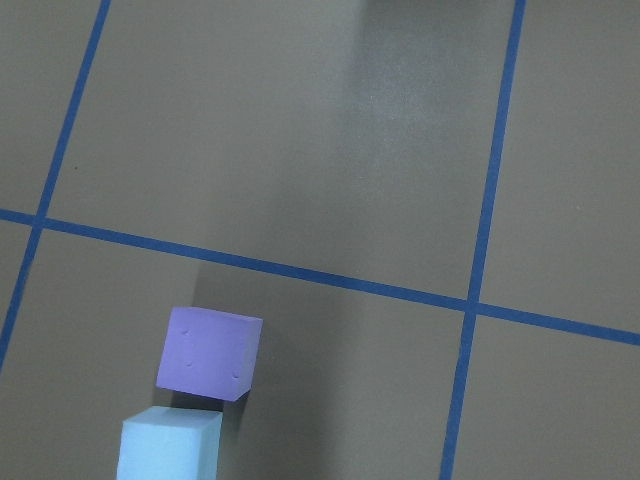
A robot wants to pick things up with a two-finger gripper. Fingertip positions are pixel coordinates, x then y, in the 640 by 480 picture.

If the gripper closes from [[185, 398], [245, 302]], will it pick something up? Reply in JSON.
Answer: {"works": true}

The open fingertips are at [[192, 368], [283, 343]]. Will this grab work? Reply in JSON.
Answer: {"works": false, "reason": "finger_hits_object"}

